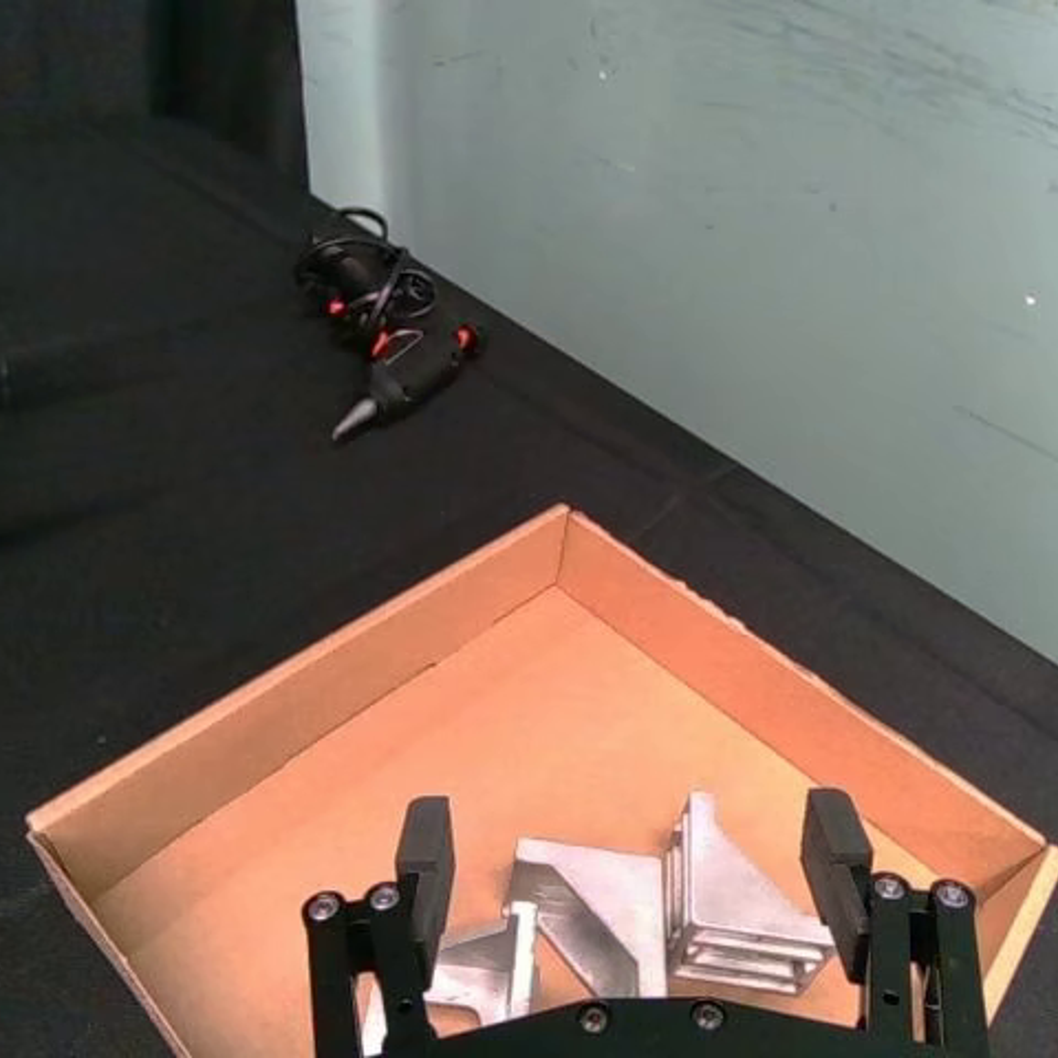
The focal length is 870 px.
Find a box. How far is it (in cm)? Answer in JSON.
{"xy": [552, 684], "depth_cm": 31.5}
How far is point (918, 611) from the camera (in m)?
0.38
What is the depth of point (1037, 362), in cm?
57.8
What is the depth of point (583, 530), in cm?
32.9
